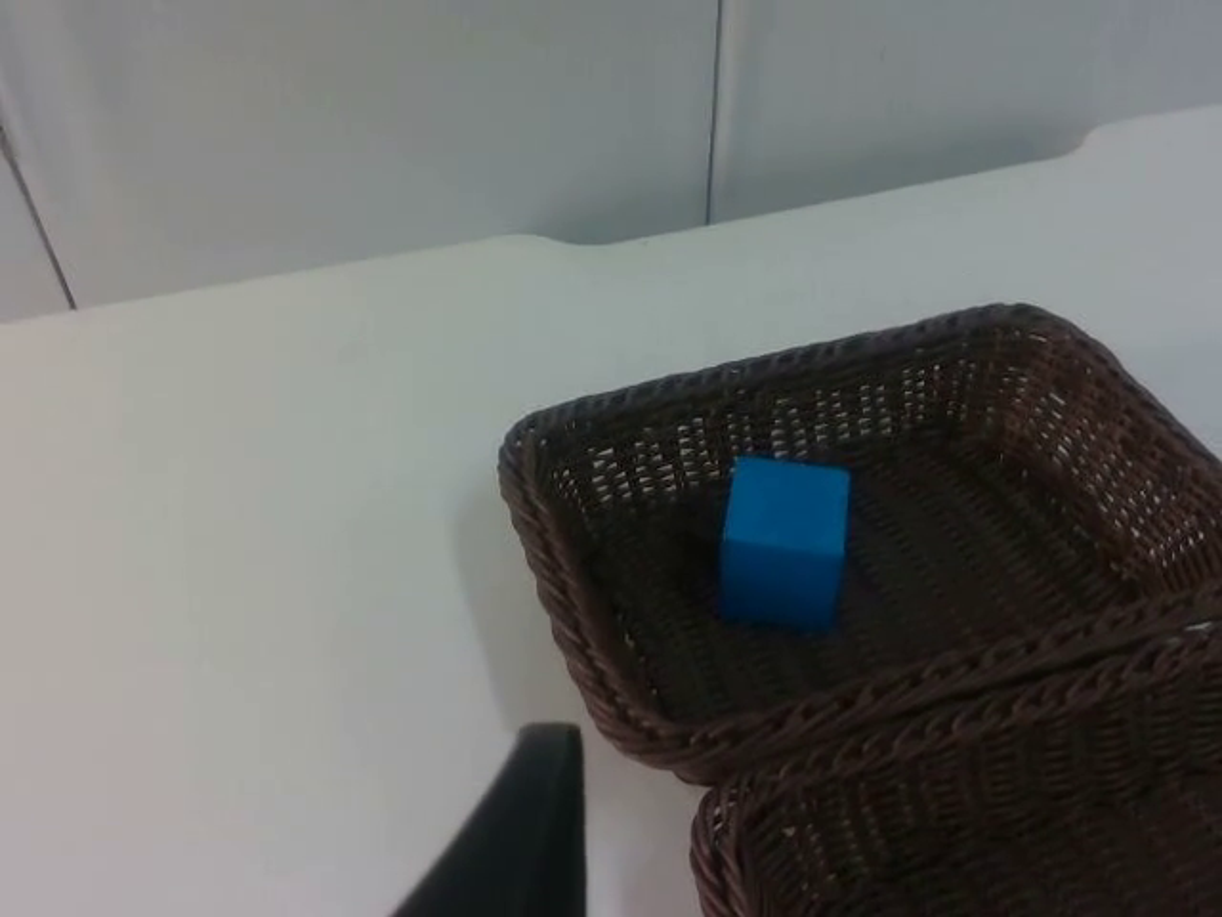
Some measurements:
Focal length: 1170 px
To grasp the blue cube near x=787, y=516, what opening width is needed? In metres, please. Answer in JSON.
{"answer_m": 0.048}

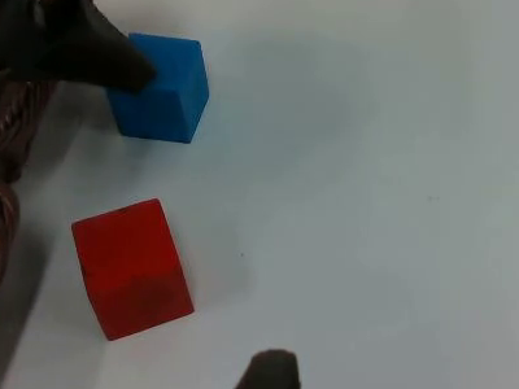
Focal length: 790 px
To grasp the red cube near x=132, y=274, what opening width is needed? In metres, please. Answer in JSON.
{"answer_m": 0.046}

